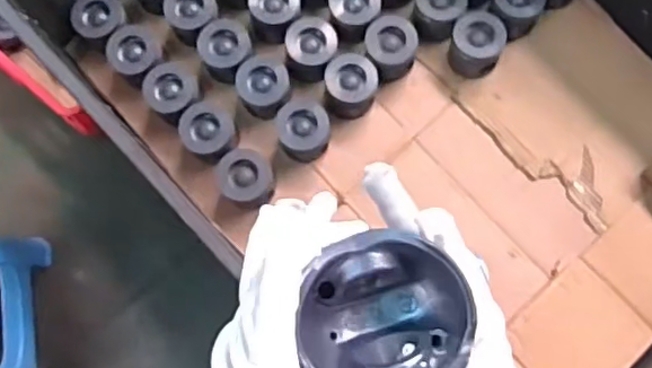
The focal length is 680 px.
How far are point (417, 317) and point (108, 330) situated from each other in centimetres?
121.0

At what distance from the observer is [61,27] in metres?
1.150

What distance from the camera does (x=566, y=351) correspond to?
105.6 centimetres

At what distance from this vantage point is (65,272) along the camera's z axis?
1492 mm

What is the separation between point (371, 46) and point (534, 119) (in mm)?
293

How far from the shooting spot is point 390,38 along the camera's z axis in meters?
1.113

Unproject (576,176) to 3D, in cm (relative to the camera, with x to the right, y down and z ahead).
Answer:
(40.6, -1.2, 110.9)

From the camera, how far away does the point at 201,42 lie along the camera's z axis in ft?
3.654

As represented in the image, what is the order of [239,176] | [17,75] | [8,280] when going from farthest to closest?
[17,75], [8,280], [239,176]

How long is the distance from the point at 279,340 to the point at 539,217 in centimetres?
86.7

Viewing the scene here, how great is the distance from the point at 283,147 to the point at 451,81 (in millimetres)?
307

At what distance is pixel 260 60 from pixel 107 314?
26.98 inches

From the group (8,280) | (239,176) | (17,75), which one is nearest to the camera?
(239,176)

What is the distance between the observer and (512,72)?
114.4 cm

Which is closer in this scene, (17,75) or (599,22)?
(599,22)

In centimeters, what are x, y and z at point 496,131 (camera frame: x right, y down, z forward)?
(28.3, -8.7, 113.5)

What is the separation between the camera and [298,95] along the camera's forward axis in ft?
3.806

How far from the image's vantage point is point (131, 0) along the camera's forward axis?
119.3cm

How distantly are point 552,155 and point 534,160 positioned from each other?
30mm

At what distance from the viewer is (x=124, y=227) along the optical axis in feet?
4.743

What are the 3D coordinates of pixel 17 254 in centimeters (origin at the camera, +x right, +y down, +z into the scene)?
(-61.1, 14.0, 135.6)

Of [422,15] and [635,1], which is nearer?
[422,15]

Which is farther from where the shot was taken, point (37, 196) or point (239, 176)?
point (37, 196)
